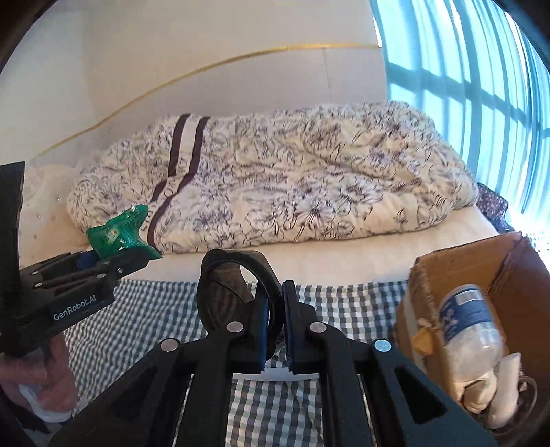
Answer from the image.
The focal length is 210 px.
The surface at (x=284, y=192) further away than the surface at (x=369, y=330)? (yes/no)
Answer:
Yes
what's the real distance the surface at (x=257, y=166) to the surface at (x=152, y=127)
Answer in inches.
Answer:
About 21.7 inches
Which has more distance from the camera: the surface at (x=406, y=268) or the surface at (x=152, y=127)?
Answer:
The surface at (x=152, y=127)
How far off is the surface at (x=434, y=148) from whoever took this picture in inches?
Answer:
About 17.4 inches
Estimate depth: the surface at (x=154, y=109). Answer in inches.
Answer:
About 40.3 inches
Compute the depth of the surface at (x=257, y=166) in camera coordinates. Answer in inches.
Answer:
About 26.3 inches
